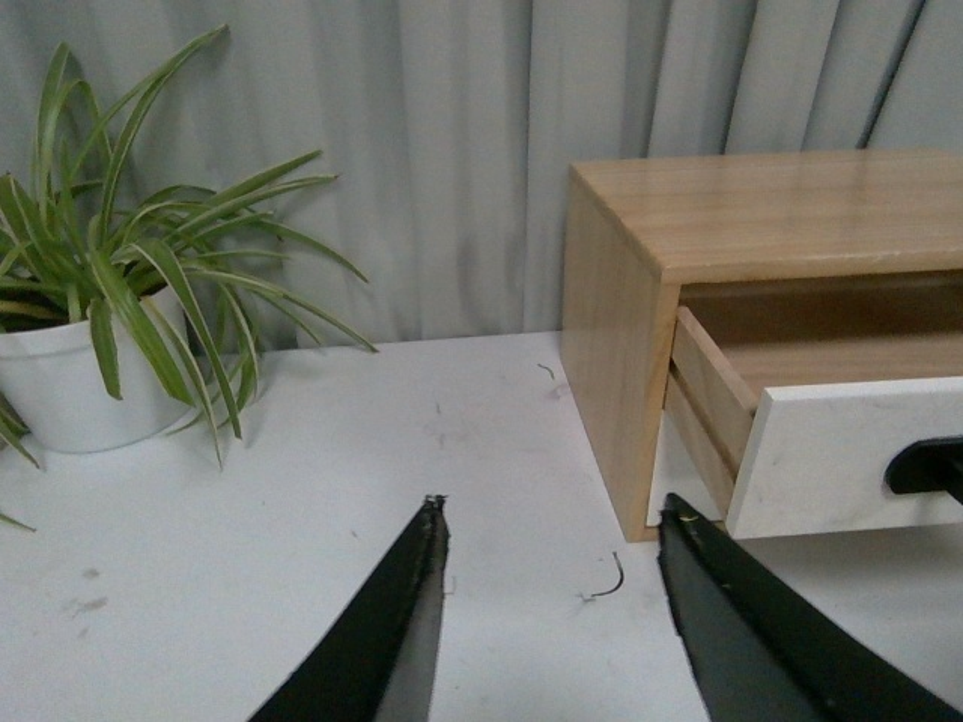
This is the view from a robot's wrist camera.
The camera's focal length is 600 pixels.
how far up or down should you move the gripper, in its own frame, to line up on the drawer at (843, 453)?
Shift 0.083 metres down.
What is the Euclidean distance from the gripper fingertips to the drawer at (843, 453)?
0.201 metres away.
